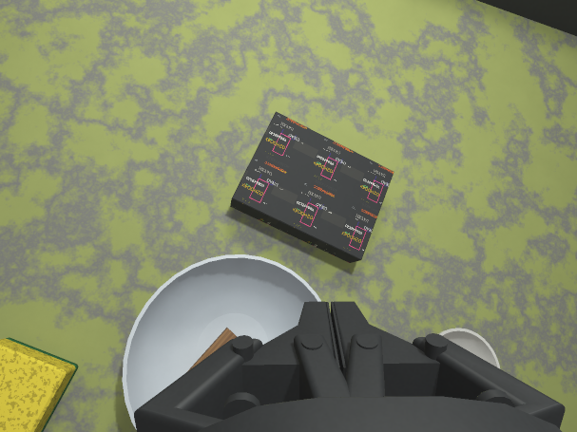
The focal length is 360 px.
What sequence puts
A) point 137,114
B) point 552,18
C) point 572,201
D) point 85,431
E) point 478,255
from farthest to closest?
1. point 552,18
2. point 572,201
3. point 478,255
4. point 137,114
5. point 85,431

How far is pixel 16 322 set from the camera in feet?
1.086

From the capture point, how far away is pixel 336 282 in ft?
1.301

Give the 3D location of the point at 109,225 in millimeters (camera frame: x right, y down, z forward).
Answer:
(-177, 9, 364)

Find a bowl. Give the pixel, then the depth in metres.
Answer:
(204,315), 0.358 metres

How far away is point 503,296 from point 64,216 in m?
0.492

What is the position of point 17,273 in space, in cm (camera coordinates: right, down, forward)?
(-24.9, 5.3, 33.9)

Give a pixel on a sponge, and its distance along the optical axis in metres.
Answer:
(25, 389), 0.295 metres

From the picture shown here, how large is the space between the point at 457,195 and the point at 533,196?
11.4 centimetres

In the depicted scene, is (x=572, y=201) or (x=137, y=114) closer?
(x=137, y=114)

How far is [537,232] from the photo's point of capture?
46.3 cm

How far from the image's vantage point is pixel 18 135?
14.36 inches

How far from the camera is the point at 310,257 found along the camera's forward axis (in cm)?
39.7

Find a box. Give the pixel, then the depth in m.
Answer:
[313,189], 0.376 m

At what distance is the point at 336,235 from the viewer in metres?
0.370

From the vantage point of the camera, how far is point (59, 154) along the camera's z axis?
1.209 feet

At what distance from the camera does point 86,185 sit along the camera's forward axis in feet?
1.205

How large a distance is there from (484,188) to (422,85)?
0.511ft

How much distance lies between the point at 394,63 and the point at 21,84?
428 millimetres
